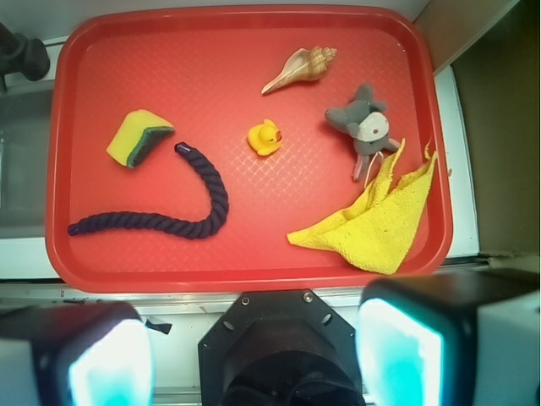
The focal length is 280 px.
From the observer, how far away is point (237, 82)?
0.307 meters

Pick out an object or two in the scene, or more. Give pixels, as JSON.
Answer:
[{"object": "blue rope", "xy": [184, 227]}]

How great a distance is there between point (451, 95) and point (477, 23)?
9.5cm

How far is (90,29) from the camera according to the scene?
0.979 ft

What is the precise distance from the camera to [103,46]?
305 millimetres

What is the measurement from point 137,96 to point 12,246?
8.64 inches

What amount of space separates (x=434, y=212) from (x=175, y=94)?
31.0cm

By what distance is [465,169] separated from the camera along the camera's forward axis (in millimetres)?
312

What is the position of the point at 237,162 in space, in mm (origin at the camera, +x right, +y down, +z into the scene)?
(-21, -47, 300)

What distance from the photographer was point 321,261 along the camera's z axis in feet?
0.958

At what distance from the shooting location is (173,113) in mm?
303

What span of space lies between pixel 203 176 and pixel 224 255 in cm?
8.6

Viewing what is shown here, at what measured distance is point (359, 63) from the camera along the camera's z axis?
312 millimetres

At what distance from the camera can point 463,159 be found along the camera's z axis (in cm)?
31.3

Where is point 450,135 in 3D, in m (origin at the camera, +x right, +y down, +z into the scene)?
(0.229, -0.084, 0.315)
